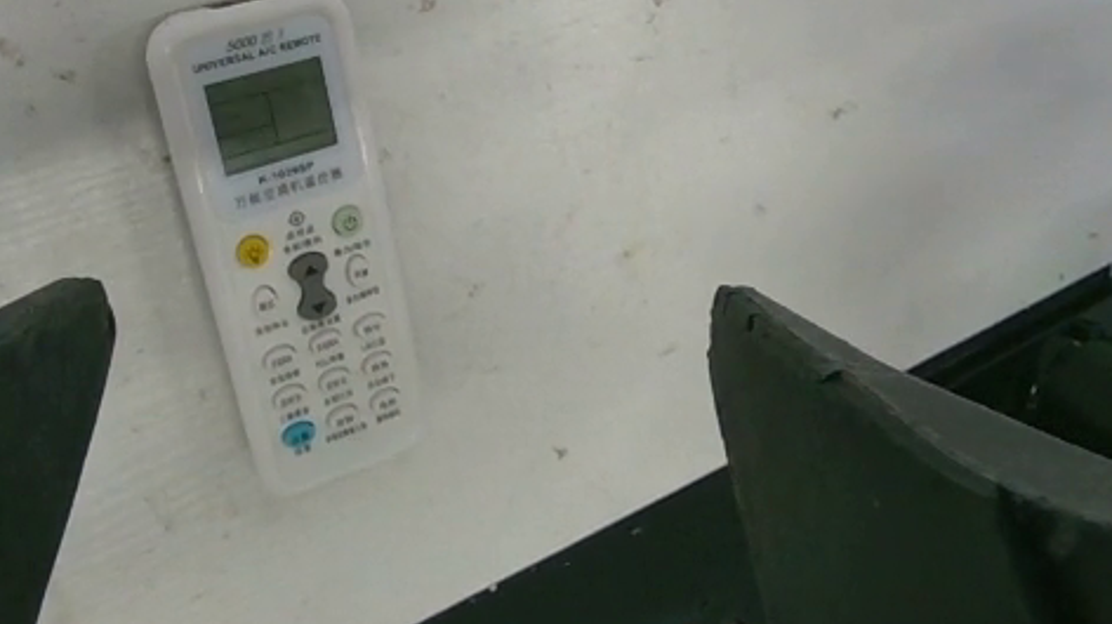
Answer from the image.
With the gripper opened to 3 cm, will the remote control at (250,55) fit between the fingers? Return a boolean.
false
